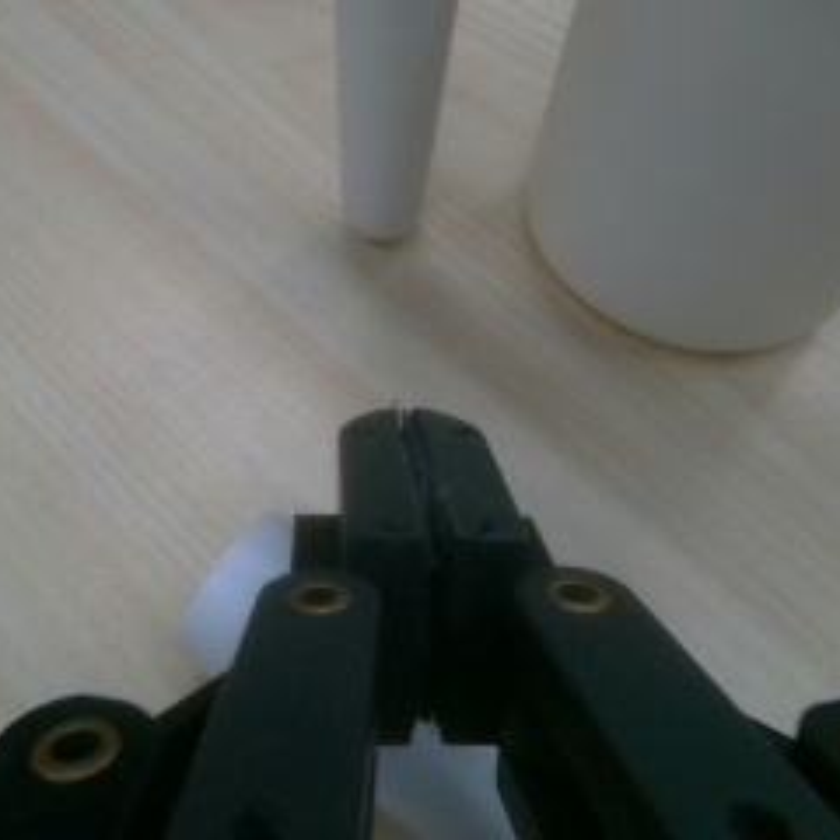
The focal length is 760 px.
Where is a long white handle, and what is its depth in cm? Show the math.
Position in the image: (397, 92)
Edge pixels: (341, 120), (435, 120)
Size in pixels = 435 − 341 = 94 px
True size ≈ 1.7 cm
Distance = focal length × true size / size in pixels = 760 × 1.7 / 94 = 13.7 cm
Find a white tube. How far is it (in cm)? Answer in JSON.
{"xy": [439, 778], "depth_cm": 8.8}
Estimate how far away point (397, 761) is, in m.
0.088
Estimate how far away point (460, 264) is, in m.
0.162
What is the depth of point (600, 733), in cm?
5.4
